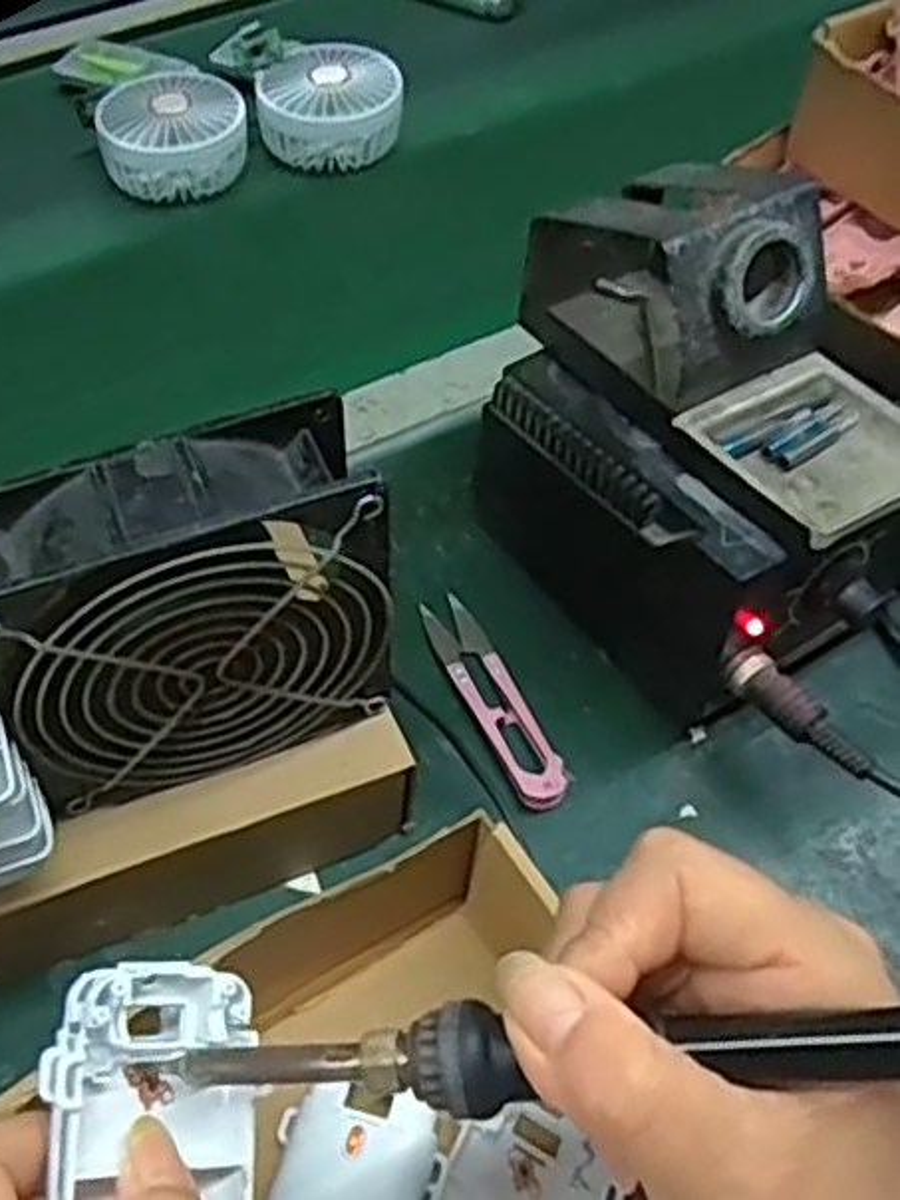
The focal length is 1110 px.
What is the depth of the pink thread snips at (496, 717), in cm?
44.7
